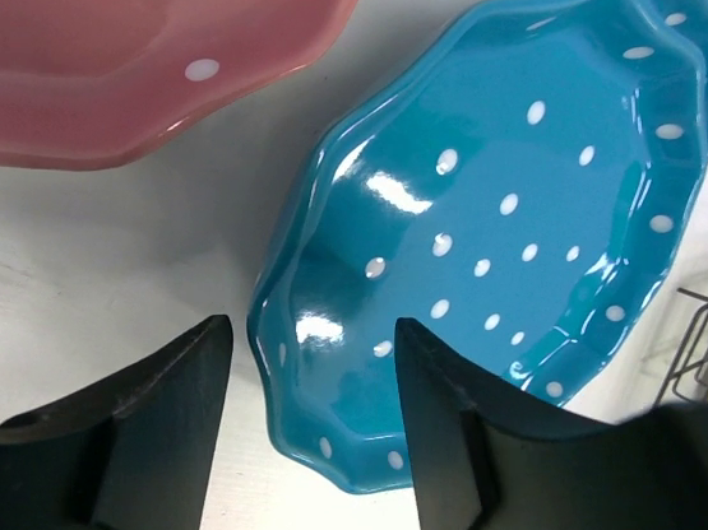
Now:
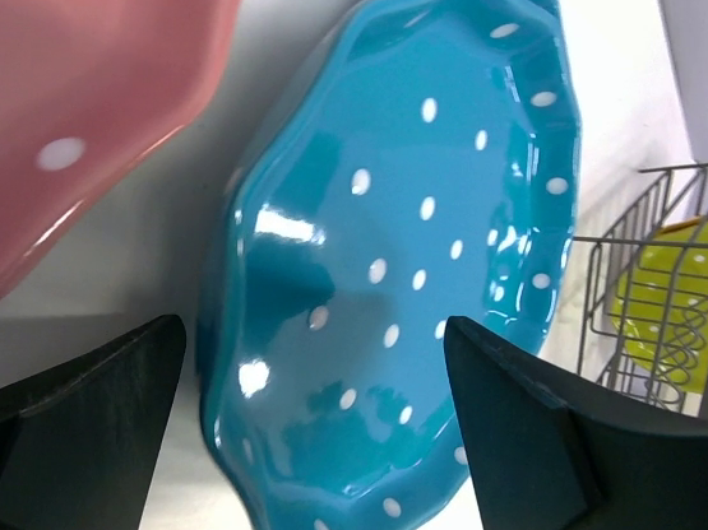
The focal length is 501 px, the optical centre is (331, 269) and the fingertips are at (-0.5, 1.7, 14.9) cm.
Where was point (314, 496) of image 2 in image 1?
[327, 417]
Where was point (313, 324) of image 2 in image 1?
[369, 272]
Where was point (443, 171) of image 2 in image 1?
[536, 174]
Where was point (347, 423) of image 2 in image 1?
[376, 369]
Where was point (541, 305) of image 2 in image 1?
[608, 336]
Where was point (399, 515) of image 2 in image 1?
[400, 469]
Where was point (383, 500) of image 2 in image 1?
[389, 451]
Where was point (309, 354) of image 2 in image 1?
[358, 295]
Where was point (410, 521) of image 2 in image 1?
[406, 477]
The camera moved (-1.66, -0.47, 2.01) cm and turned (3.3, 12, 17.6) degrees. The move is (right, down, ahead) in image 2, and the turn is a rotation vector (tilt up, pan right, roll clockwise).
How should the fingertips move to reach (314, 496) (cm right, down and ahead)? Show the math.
Same point in image 1: (327, 417)
Lens distortion: small
With the camera's turn undone = (327, 417) rotated by (-3.3, -12, -17.6) degrees = (273, 461)
Shift in x = 273 - 314 = -41 px
Pixels from centre = 273 - 331 = -58 px
Depth = (focal length * move right - pixels from centre * move ahead) / shift = (501 * (-1.66) - (-58) * 2.01) / (-41) = (-831.66 - (-116.58)) / (-41) = -715.08 / (-41) = 17.4 cm
Right of the camera = (x - centre x) * depth / focal length = (314 - 331) * 17.4 / 501 = -0.6 cm
Down from the camera = (y - centre y) * depth / focal length = (496 - 269) * 17.4 / 501 = 7.9 cm
Offset = (right, down, depth) - fingertips = (-0.6, 7.9, 17.4) - (-0.5, 1.7, 14.9) = (-0.1, 6.2, 2.5) cm
Would the fingertips close on that exact spot? no
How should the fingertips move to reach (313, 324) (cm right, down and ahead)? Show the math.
Same point in image 1: (369, 272)
Lens distortion: small
With the camera's turn undone = (369, 272) rotated by (-3.3, -12, -17.6) degrees = (269, 305)
Shift in x = 269 - 313 = -44 px
Pixels from centre = 269 - 331 = -62 px
Depth = (focal length * move right - pixels from centre * move ahead) / shift = (501 * (-1.66) - (-62) * 2.01) / (-44) = (-831.66 - (-124.62)) / (-44) = -707.04 / (-44) = 16.1 cm
Right of the camera = (x - centre x) * depth / focal length = (313 - 331) * 16.1 / 501 = -0.6 cm
Down from the camera = (y - centre y) * depth / focal length = (324 - 269) * 16.1 / 501 = 1.8 cm
Offset = (right, down, depth) - fingertips = (-0.6, 1.8, 16.1) - (-0.5, 1.7, 14.9) = (-0.1, 0.1, 1.2) cm
Would the fingertips close on that exact spot? maybe
